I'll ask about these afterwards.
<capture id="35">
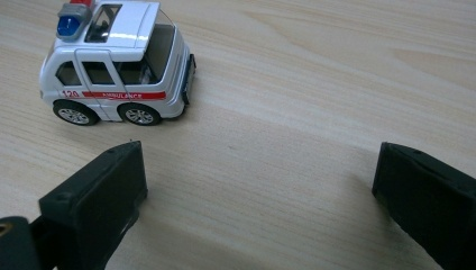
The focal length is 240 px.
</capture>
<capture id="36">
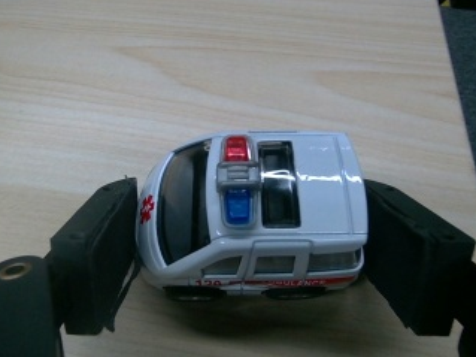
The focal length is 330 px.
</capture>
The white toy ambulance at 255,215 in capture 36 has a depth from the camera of 0.071 metres.
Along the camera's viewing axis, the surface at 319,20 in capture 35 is 0.146 metres out.
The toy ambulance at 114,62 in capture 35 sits 0.085 metres from the camera.
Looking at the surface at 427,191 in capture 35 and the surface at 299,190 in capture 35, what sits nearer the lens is the surface at 427,191 in capture 35.
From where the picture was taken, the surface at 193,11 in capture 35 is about 0.149 metres away.
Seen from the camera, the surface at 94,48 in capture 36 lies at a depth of 0.141 metres.
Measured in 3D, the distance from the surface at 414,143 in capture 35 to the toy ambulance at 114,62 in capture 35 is 0.127 metres.
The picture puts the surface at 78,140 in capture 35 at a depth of 0.108 metres.
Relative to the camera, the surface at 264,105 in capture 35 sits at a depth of 0.117 metres.
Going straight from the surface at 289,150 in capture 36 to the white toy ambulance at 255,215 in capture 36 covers 0.020 metres.
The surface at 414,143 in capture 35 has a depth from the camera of 0.107 metres.
